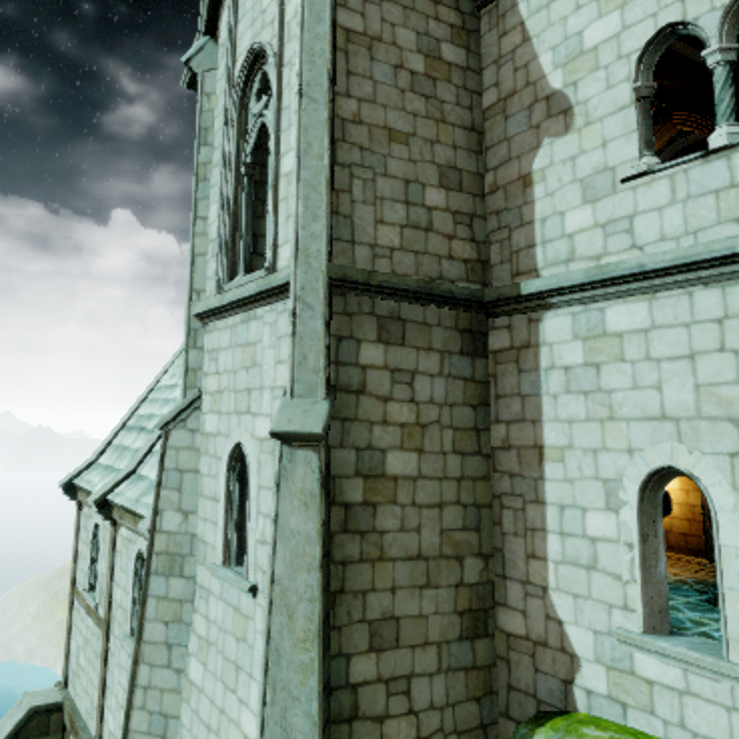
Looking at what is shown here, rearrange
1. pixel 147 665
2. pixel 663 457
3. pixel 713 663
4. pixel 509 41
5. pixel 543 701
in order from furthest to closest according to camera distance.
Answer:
pixel 147 665
pixel 509 41
pixel 543 701
pixel 663 457
pixel 713 663

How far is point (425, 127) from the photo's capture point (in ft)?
31.8

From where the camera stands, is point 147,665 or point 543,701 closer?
point 543,701

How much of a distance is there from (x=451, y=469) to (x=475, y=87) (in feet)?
19.9

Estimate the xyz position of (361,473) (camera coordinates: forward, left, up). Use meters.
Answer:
(8.57, 0.17, -1.32)

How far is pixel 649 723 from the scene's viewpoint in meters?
8.05

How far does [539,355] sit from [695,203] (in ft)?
8.76

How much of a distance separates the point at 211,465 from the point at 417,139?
616 cm

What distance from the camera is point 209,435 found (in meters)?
10.8

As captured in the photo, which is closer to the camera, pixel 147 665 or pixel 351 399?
pixel 351 399

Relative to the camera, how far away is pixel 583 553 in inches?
345

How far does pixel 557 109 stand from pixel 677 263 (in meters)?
3.07

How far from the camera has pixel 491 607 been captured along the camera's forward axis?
977 cm

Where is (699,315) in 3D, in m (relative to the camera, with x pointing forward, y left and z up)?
(7.74, -3.56, 0.65)

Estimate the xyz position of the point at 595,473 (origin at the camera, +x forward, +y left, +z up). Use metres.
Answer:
(8.67, -2.71, -1.24)

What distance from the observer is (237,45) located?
36.2ft

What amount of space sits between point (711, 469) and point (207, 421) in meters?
7.16

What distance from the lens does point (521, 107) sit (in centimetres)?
983

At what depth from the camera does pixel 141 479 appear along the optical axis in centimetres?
1466

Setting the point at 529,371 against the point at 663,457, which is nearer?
the point at 663,457

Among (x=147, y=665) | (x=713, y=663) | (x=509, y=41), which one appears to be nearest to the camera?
(x=713, y=663)

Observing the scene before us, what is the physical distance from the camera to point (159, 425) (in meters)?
11.1

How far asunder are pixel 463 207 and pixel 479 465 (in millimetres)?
3876
